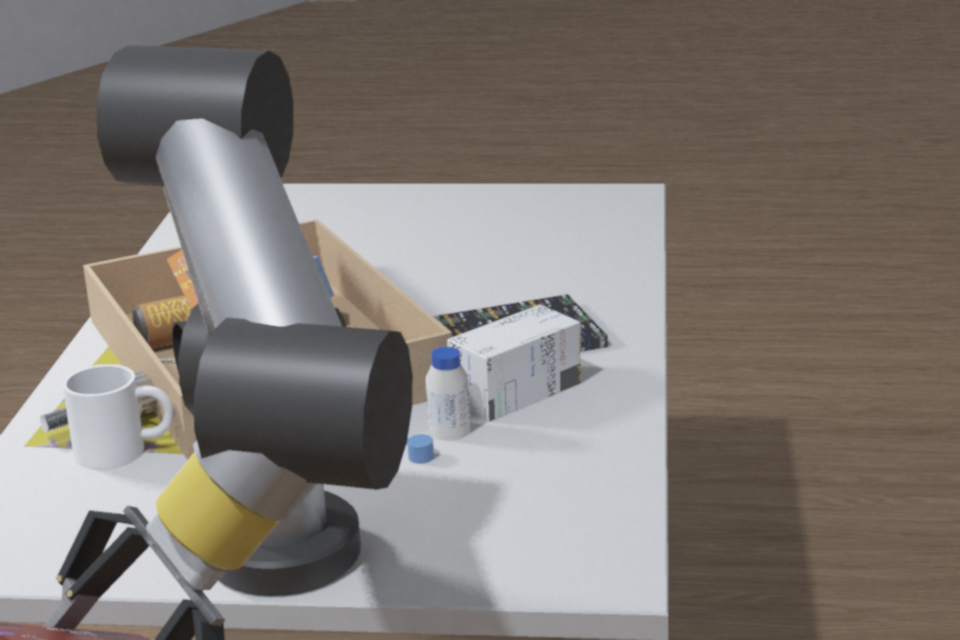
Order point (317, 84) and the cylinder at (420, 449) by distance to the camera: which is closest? cylinder at (420, 449)
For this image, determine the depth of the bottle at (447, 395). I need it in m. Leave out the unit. 1.70
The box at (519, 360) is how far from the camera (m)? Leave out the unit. 1.75
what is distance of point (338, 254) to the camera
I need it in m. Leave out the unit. 2.05
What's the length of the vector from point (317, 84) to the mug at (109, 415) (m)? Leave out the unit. 3.69
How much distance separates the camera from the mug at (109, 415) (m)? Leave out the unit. 1.67
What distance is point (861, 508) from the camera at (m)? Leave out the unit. 2.80
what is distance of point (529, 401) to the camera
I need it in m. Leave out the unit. 1.78
